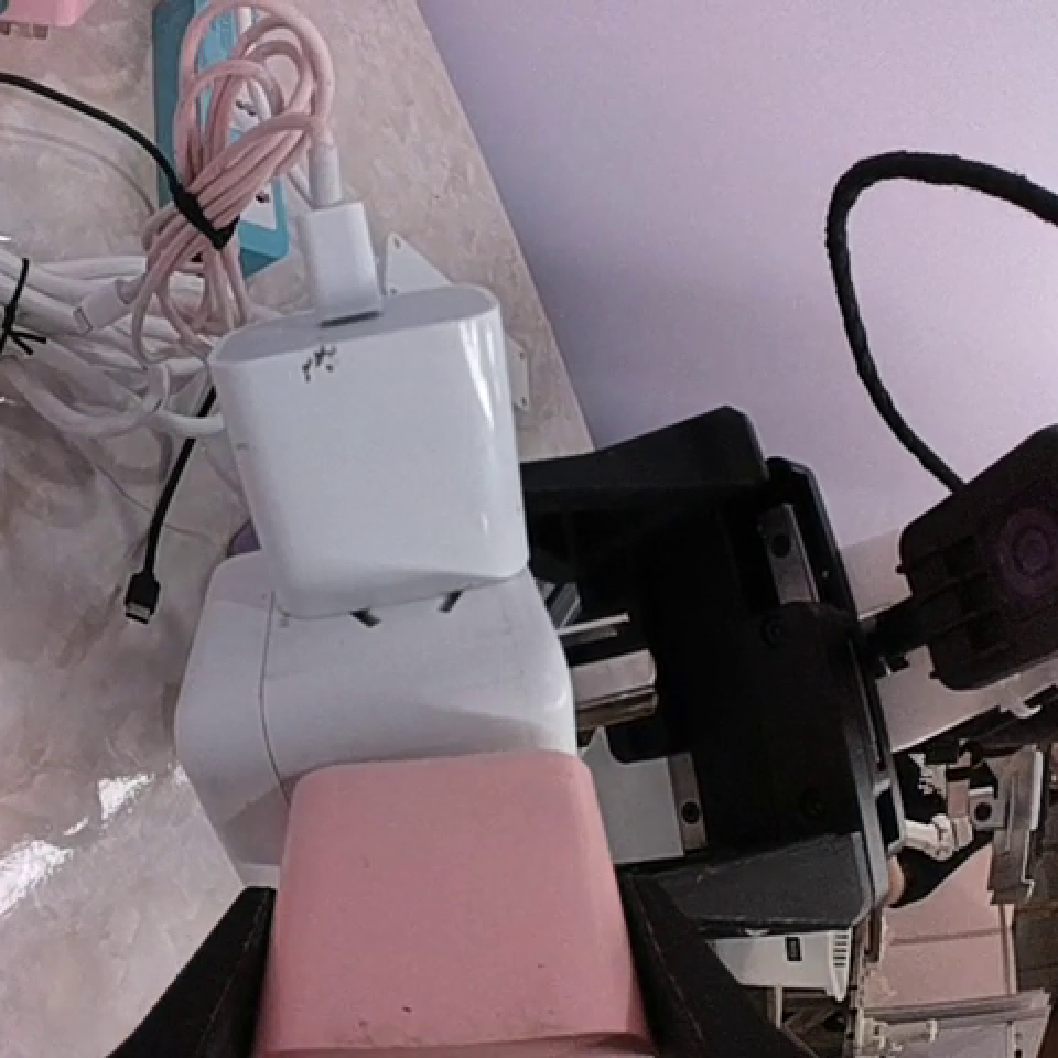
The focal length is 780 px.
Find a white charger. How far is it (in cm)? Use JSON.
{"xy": [371, 428], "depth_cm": 10.5}
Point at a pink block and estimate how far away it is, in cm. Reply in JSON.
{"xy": [448, 913], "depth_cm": 7.6}
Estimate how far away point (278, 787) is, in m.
0.105
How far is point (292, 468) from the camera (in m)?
0.107
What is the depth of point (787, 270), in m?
0.620
